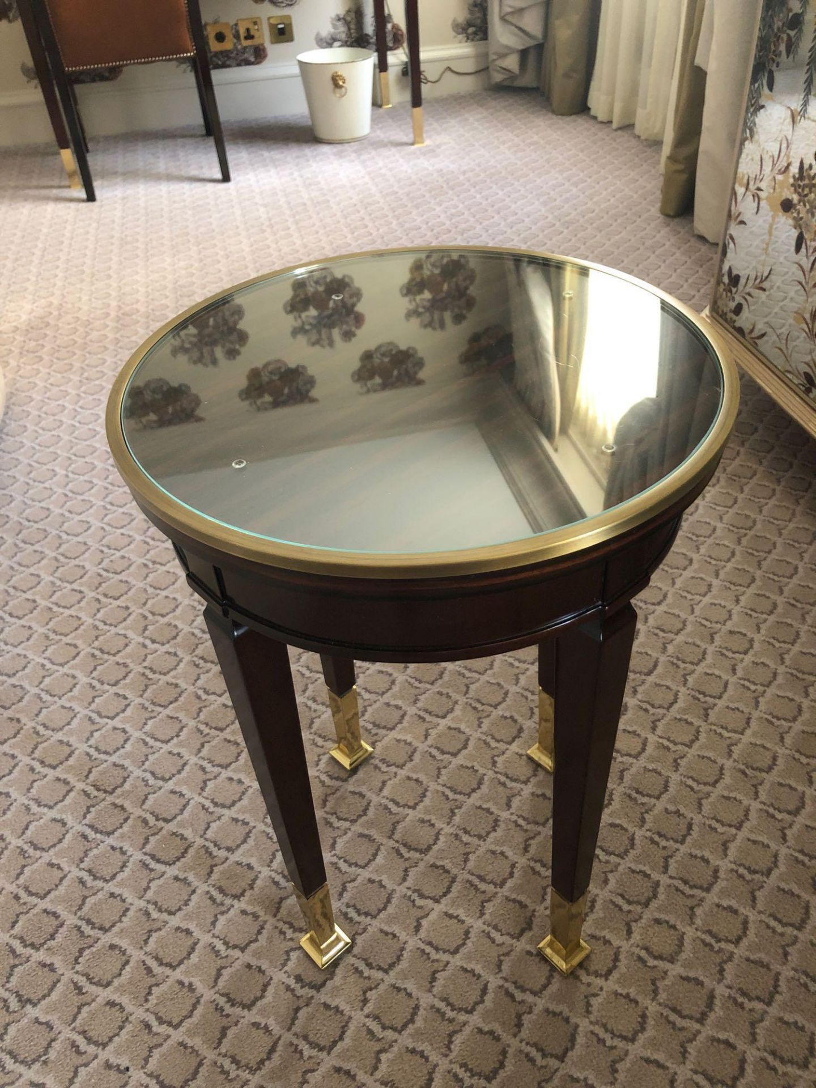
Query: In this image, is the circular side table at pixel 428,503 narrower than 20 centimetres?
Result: No.
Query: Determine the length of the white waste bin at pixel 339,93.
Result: Roughly 26 centimetres at its longest.
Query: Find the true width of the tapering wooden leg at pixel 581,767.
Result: I'd say 5 centimetres.
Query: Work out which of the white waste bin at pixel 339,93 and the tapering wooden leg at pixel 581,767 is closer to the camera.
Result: The tapering wooden leg is nearer.
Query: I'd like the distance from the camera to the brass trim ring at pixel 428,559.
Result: About 105 centimetres.
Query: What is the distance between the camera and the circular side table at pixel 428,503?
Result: Close to 115 centimetres.
